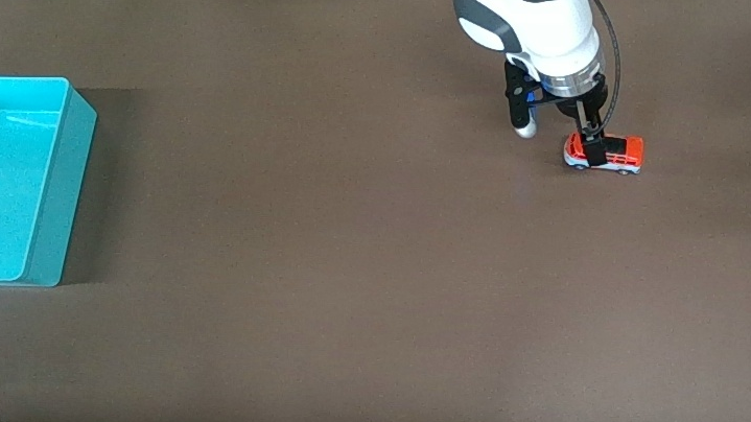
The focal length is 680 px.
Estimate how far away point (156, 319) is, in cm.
104.0
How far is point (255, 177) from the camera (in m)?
1.112
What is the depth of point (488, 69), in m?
1.175
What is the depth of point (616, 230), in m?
1.085
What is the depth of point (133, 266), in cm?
106.5
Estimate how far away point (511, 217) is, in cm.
109.3
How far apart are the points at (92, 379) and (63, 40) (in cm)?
59.9
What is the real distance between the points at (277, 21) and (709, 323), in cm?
88.5
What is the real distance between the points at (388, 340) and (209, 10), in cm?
67.4
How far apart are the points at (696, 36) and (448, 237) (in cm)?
56.2
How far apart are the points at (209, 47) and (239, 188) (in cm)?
27.4
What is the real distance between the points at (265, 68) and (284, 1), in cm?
13.5
